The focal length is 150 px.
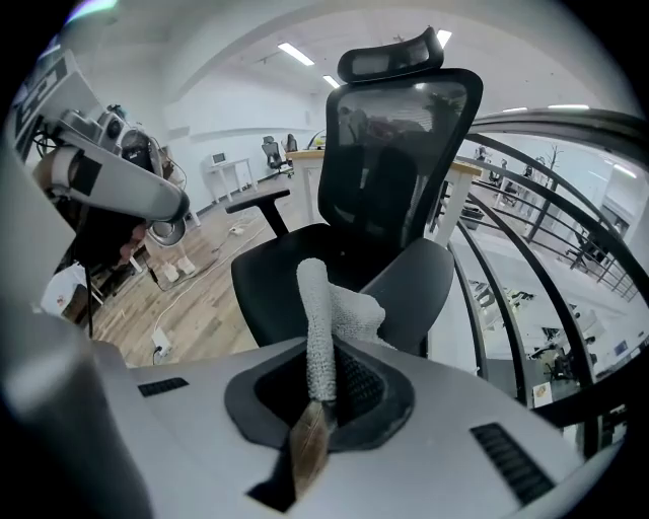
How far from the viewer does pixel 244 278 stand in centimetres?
45.2

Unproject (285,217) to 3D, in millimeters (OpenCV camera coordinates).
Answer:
(-510, -561, 1842)

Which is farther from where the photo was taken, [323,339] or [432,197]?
[432,197]

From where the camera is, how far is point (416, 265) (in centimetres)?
19.0

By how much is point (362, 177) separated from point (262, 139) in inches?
173.60

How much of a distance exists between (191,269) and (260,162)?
353.5 cm

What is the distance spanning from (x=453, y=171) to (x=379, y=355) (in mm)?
654

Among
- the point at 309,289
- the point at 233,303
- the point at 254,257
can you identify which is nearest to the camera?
the point at 309,289

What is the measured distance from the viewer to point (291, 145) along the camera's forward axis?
314.4cm

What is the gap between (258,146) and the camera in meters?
3.183

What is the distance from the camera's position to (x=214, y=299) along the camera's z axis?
3.061 ft

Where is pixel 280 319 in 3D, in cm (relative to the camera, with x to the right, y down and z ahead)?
(-11.1, 14.0, 34.9)

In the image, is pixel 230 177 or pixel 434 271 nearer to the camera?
pixel 434 271

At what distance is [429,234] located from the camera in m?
1.195

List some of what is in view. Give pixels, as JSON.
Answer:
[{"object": "grey knitted cloth", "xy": [327, 309]}]

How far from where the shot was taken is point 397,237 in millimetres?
423

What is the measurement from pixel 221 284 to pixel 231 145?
11.022 feet

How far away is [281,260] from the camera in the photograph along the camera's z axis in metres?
0.502
